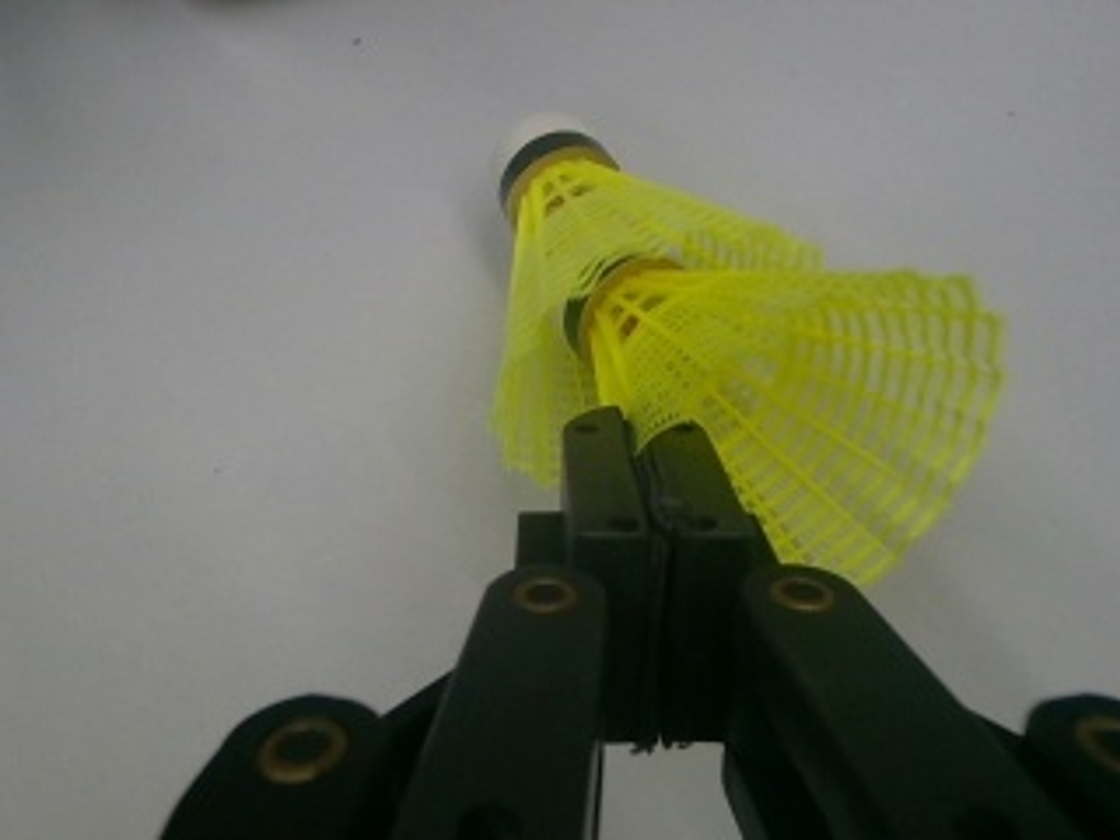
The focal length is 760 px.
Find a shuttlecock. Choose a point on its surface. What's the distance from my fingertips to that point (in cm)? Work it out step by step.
Where the fingertips would meet: pixel (621, 478), depth ≈ 11.2 cm
Shuttlecock: pixel (670, 302), depth ≈ 11.8 cm
Forward = object depth - fingertip depth = 11.8 - 11.2 = 0.6 cm
Right of the fingertips ≈ 0.8 cm
Down from the fingertips ≈ -2.7 cm
Distance = sqrt(forward^2 + right^2 + down^2) = sqrt(0.6^2 + 0.8^2 + (-2.7)^2) = 2.9 cm
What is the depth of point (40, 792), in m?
0.140
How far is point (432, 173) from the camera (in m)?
0.188
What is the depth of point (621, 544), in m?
0.080
